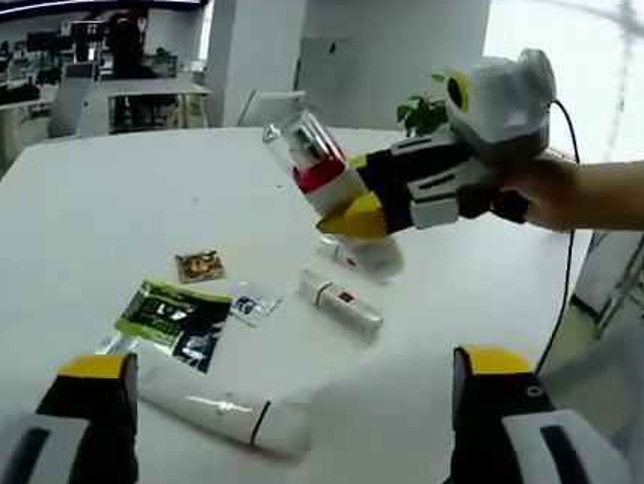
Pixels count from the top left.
Q1. Which one is closer to the lens, the smaller white bottle seen at x=340, y=302 or the surface at x=79, y=364, in this image?
A1. The surface at x=79, y=364.

Q2. Which one is closer to the lens, the small pale packet seen at x=252, y=302 or the white tube seen at x=219, y=412, in this image?
A2. The white tube.

Q3. Which one is closer to the lens, the small brown packet seen at x=199, y=266 or the surface at x=275, y=115, in this image?
A3. The small brown packet seen at x=199, y=266.

Q4. Which one is closer to the lens, the white chair seen at x=76, y=107 or the white table seen at x=76, y=225, in this image?
A4. The white table.

